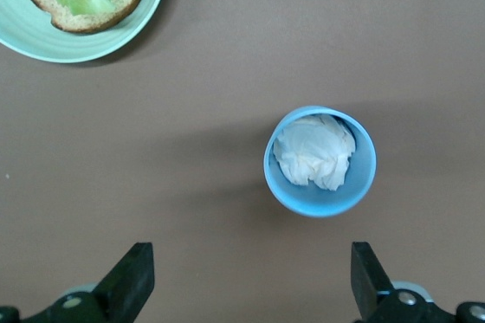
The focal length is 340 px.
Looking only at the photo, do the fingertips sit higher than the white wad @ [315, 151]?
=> No.
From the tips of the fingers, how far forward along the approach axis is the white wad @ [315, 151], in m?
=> Roughly 0.124 m.
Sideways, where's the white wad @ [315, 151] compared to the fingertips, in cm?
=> Approximately 4.5 cm to the right.
